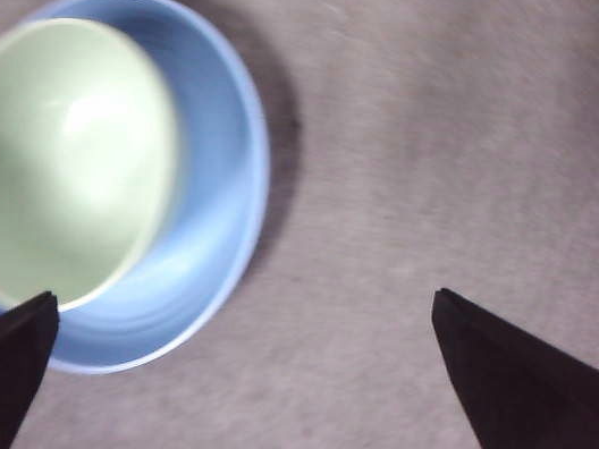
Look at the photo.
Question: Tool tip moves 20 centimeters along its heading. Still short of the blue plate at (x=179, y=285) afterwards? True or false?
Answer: False.

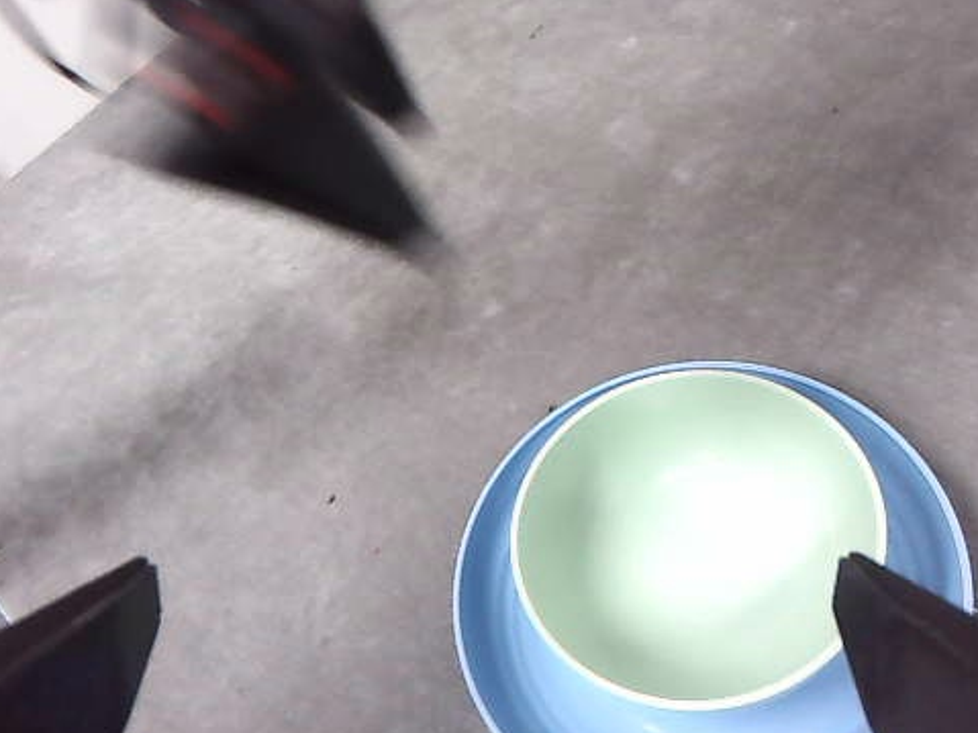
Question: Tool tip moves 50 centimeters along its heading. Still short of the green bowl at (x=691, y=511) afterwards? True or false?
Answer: False.

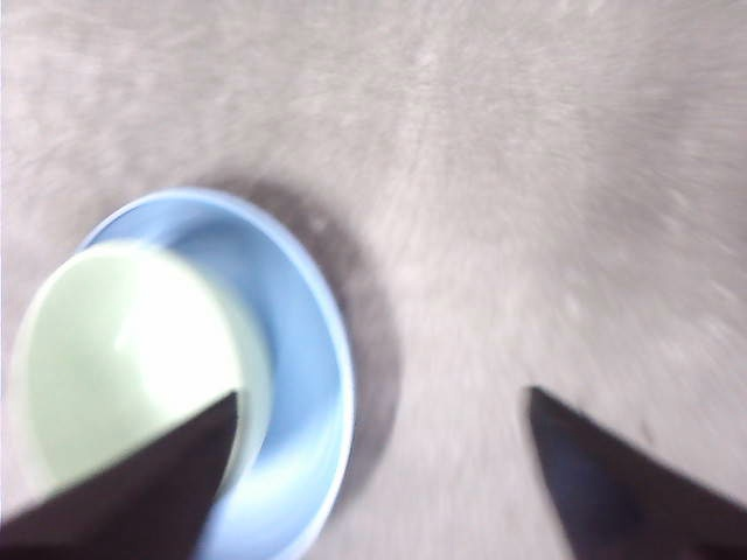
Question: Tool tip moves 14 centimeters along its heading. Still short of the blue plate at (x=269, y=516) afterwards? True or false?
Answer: False.

